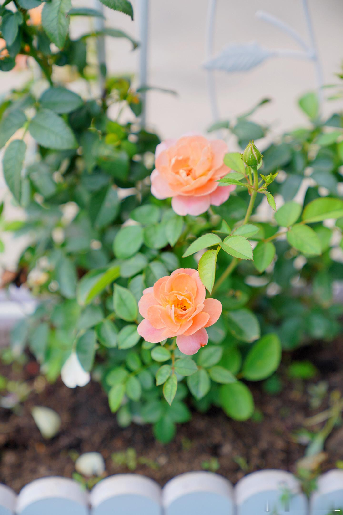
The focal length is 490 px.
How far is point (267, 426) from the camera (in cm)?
68.5
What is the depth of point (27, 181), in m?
0.61
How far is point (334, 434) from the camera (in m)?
0.66
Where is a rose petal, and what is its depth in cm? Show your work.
Position in the image: (191, 204)
Edge pixels: (172, 205), (210, 203)
Span in the image = √((210 - 172)² + (205 - 203)²) = 38 px
True span ≈ 3.4 cm
Depth = focal length × true span / span in the image = 490 × 3.4 / 38 = 43.8 cm
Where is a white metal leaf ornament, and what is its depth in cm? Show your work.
Position in the image: (239, 58)
Edge pixels: (204, 65), (272, 52)
Span in the image = √((272 - 204)² + (65 - 52)²) = 69 px
True span ≈ 8.6 cm
Depth = focal length × true span / span in the image = 490 × 8.6 / 69 = 61.1 cm
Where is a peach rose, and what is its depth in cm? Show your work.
Position in the image: (190, 173)
Edge pixels: (173, 139), (208, 208)
Span in the image = √((208 - 173)² + (208 - 139)²) = 77 px
True span ≈ 6.8 cm
Depth = focal length × true span / span in the image = 490 × 6.8 / 77 = 43.3 cm
